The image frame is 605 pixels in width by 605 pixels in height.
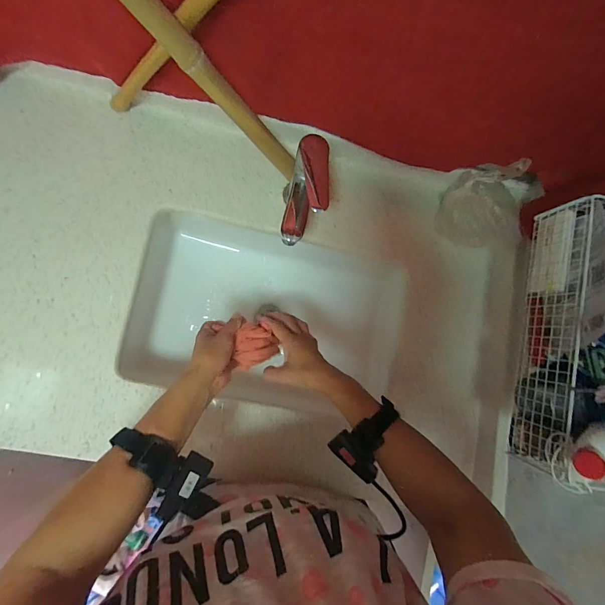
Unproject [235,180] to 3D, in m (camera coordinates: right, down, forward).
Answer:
(-0.118, -0.212, 0.584)

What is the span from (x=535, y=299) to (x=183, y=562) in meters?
0.478

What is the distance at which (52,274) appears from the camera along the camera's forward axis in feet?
1.745

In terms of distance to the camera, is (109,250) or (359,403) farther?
(109,250)

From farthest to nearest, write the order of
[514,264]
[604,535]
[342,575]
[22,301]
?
[514,264] > [22,301] > [604,535] > [342,575]

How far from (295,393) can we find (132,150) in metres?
0.493

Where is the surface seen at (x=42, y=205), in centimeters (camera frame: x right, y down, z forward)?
(-41.8, -15.5, 53.8)

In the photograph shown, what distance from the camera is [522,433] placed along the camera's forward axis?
1.333 ft

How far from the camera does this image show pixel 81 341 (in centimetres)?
52.9

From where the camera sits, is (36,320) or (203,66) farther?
(36,320)

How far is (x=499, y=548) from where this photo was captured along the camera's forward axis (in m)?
0.315

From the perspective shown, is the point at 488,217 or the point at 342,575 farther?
the point at 488,217

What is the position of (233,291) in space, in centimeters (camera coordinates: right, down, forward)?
(-15.0, -2.3, 72.5)

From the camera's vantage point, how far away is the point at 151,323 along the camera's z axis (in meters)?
0.674

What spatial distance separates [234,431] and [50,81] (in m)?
0.657

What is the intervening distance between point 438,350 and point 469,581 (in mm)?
401

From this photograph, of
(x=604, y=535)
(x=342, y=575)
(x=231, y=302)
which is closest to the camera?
(x=342, y=575)

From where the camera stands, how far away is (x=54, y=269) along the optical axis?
1.751 feet

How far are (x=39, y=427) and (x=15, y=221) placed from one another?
0.322m

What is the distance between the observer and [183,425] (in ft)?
1.304

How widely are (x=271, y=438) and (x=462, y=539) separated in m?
0.308

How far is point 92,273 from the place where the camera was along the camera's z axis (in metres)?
0.541

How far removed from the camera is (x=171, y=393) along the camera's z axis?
0.400 meters
